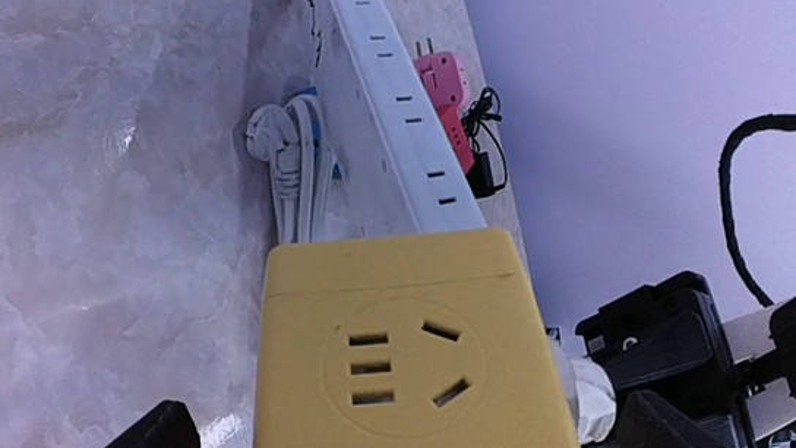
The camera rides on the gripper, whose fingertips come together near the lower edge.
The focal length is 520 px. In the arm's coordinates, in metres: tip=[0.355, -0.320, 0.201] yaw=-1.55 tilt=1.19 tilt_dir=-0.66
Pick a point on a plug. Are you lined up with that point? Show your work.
Plug: pixel (588, 396)
Going straight down, the gripper lands at: (405, 429)
Gap right in the image ≈ 0.029 m
Gap up in the image ≈ 0.003 m
Image right, in the arm's axes = (cos(yaw), sin(yaw)) = (cos(-1.55), sin(-1.55)) = (0.021, -1.000)
Image up, in the arm's axes = (-sin(yaw), cos(yaw)) = (1.000, 0.021)
Move = gap right × image right + gap up × image up = 0.029 × (0.021, -1.000) + 0.003 × (1.000, 0.021) = (0.004, -0.029) m
Target = tip + move = (0.355, -0.320) + (0.004, -0.029) = (0.359, -0.349) m
Distance to move = √(0.004² + (-0.029)²) = 0.029 m
Lined up (within 0.02 m)? 0.029 ≥ 0.02, so no
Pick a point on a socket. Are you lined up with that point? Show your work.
Socket: pixel (413, 378)
Going straight down, the gripper lands at: (405, 429)
Gap right in the image ≈ -0.012 m
Gap up in the image ≈ 0.011 m
Image right, in the arm's axes = (cos(yaw), sin(yaw)) = (cos(-1.55), sin(-1.55)) = (0.021, -1.000)
Image up, in the arm's axes = (-sin(yaw), cos(yaw)) = (1.000, 0.021)
Move = gap right × image right + gap up × image up = -0.012 × (0.021, -1.000) + 0.011 × (1.000, 0.021) = (0.011, 0.012) m
Target = tip + move = (0.355, -0.320) + (0.011, 0.012) = (0.366, -0.308) m
Distance to move = √(0.011² + 0.012²) = 0.016 m
Lined up (within 0.02 m)? 0.016 < 0.02, so yes
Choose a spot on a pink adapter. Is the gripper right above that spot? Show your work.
Pink adapter: pixel (445, 92)
Going straight down, the gripper lands at: (405, 429)
Gap right in the image ≈ 0.287 m
Gap up in the image ≈ 0.245 m
Image right, in the arm's axes = (cos(yaw), sin(yaw)) = (cos(-1.55), sin(-1.55)) = (0.021, -1.000)
Image up, in the arm's axes = (-sin(yaw), cos(yaw)) = (1.000, 0.021)
Move = gap right × image right + gap up × image up = 0.287 × (0.021, -1.000) + 0.245 × (1.000, 0.021) = (0.251, -0.282) m
Target = tip + move = (0.355, -0.320) + (0.251, -0.282) = (0.606, -0.602) m
Distance to move = √(0.251² + (-0.282)²) = 0.378 m
Lined up (within 0.02 m)? 0.378 ≥ 0.02, so no
